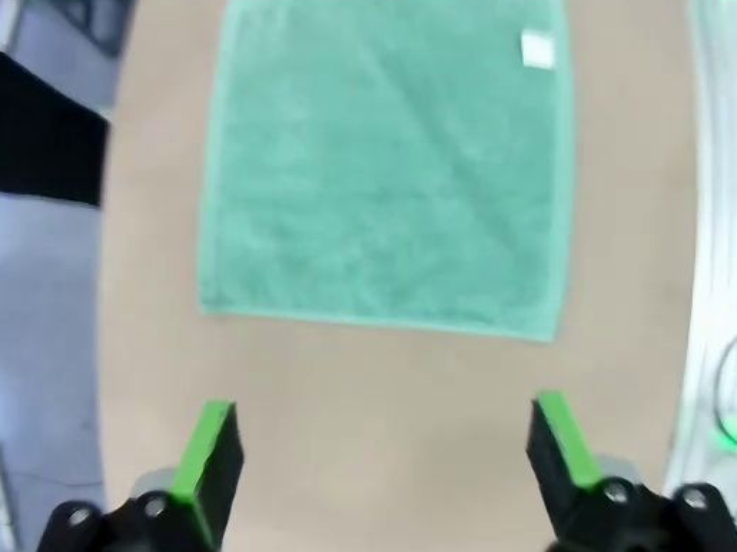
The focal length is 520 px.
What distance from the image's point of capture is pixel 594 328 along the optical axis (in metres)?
0.447

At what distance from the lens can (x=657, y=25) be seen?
1.398 ft

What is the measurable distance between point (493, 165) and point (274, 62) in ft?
0.756

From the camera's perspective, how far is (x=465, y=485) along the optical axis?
0.467 meters

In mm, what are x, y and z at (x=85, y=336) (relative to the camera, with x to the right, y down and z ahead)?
(-901, 195, 1479)

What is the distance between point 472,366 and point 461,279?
0.080m

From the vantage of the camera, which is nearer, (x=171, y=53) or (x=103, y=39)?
(x=171, y=53)

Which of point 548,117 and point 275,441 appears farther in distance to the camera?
point 275,441

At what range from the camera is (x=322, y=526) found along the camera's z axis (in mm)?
485

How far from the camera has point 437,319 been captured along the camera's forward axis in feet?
1.515

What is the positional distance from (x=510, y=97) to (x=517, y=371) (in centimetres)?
25.1

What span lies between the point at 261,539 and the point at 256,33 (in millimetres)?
519

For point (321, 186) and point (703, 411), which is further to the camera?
point (703, 411)

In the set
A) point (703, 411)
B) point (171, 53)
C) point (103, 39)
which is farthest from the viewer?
point (103, 39)

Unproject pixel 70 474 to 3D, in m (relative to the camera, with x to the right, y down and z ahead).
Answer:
(-1.043, 0.693, 1.518)

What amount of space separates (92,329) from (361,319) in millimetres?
1331

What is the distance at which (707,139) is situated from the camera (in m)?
0.554

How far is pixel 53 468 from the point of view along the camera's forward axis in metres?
1.526

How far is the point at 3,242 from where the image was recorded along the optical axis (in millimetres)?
1498

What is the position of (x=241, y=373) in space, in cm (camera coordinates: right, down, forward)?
(-12.3, 9.4, 48.5)

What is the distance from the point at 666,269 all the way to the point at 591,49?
0.734 ft

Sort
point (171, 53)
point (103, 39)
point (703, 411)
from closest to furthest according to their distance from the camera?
1. point (171, 53)
2. point (703, 411)
3. point (103, 39)

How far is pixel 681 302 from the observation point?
0.435 m
